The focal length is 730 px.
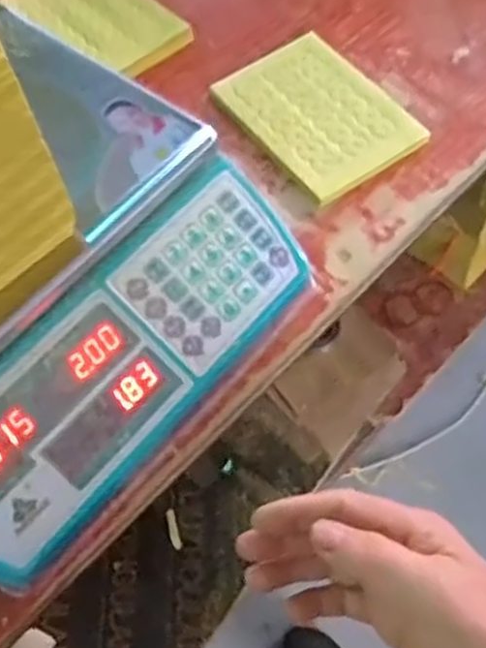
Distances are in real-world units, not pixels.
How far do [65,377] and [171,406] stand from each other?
0.069 m

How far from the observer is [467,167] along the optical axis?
602mm

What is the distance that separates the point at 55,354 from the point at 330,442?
626mm

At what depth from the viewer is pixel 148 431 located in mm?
461

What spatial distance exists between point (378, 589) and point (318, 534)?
0.116 feet

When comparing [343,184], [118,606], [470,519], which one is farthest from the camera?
[470,519]

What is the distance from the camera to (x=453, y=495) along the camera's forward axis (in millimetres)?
1332

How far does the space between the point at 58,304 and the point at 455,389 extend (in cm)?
128.6

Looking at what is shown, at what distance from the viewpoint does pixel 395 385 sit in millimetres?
1066

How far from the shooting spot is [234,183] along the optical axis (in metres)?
0.509

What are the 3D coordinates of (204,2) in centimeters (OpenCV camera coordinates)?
(-3.7, -30.9, 70.8)

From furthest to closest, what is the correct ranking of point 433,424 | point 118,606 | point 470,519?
1. point 433,424
2. point 470,519
3. point 118,606

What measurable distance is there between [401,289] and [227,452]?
1.282ft

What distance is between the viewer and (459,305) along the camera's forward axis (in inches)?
43.22

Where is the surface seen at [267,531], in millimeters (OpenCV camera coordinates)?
(12, 105, 366)

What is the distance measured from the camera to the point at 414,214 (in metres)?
0.576

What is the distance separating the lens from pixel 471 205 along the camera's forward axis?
1.048 m

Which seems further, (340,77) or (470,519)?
(470,519)

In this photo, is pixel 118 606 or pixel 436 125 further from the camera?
pixel 118 606

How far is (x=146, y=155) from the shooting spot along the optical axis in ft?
1.582

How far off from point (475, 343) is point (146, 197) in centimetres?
122.4

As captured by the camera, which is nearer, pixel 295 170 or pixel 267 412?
pixel 295 170

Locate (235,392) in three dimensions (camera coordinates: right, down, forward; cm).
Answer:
(-0.5, 4.8, 50.4)
